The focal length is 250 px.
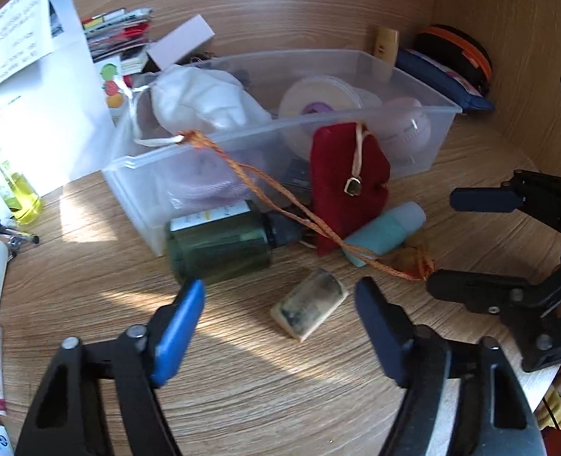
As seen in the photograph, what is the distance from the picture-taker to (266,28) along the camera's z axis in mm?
274

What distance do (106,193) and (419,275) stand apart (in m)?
0.265

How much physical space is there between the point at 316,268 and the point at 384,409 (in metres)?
0.096

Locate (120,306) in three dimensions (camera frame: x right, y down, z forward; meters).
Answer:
(-0.103, 0.052, 0.133)

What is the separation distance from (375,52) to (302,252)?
385mm

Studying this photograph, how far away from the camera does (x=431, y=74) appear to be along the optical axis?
0.911ft

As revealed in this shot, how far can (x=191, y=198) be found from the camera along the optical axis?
13.6cm

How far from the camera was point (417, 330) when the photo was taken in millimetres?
71

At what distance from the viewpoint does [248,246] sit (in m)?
0.126

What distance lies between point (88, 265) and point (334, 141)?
0.190 metres

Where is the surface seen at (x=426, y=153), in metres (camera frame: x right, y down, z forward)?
(0.130, -0.064, 0.190)

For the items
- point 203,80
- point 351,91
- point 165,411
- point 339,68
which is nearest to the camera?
point 165,411

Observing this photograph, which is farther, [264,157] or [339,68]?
[339,68]

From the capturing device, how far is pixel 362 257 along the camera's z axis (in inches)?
5.68

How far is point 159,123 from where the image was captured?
140mm

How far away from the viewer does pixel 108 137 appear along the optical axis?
0.658 ft

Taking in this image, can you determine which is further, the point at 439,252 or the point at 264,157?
the point at 439,252
